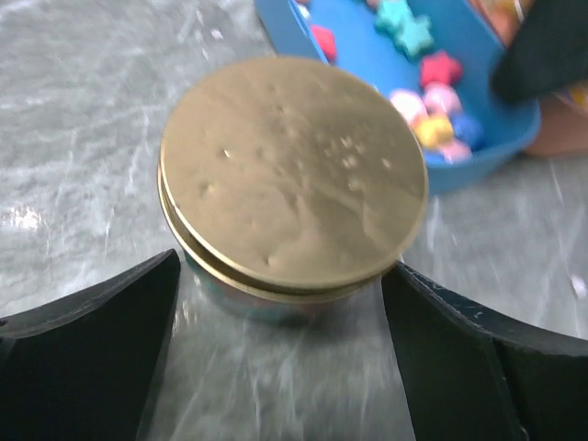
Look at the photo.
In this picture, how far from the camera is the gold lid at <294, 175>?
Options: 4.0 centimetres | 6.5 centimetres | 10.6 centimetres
10.6 centimetres
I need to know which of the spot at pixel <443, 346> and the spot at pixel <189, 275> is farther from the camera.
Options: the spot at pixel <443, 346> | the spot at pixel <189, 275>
the spot at pixel <189, 275>
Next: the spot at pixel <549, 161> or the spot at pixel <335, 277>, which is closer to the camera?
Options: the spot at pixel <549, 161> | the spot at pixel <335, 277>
the spot at pixel <335, 277>
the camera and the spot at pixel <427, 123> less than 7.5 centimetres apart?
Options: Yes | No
No
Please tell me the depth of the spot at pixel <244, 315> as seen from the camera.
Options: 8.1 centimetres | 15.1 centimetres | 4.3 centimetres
15.1 centimetres
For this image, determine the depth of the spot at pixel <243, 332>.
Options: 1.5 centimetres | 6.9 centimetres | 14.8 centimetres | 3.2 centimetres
14.8 centimetres
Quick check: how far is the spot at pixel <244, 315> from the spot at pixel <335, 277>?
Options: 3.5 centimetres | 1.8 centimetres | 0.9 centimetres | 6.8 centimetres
6.8 centimetres
